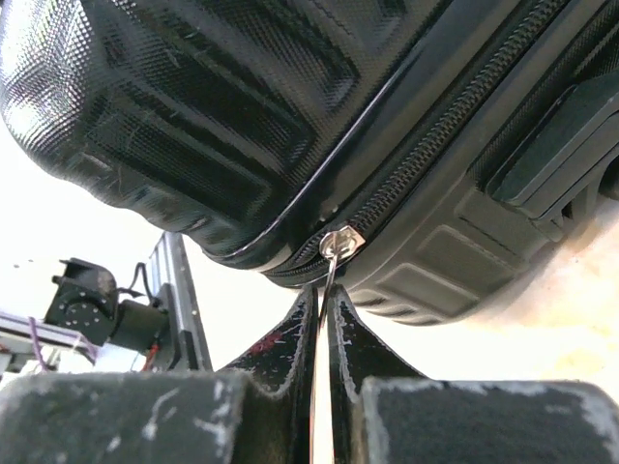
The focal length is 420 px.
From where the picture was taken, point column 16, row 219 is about 30.3 inches away.
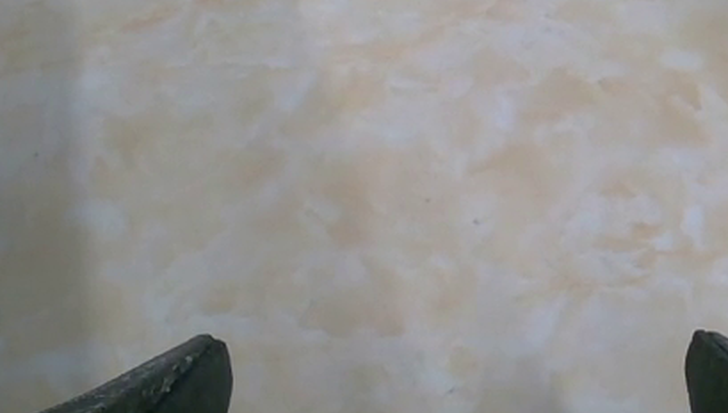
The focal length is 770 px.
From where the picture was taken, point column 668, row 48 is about 11.8 inches away.
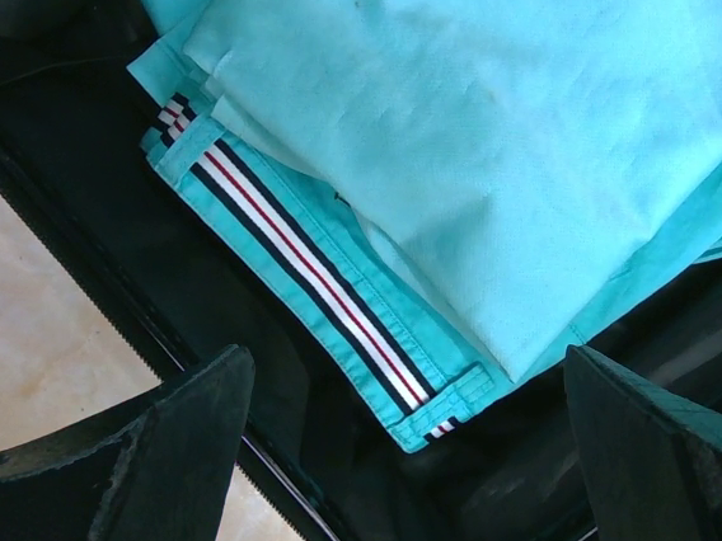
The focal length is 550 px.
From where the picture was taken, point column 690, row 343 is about 9.9 inches away.
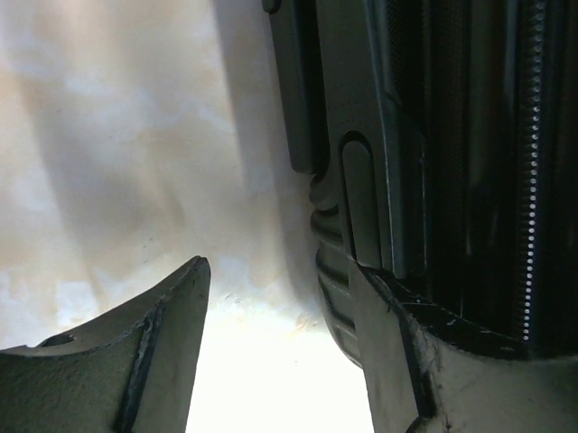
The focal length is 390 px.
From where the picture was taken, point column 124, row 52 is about 5.3 inches away.
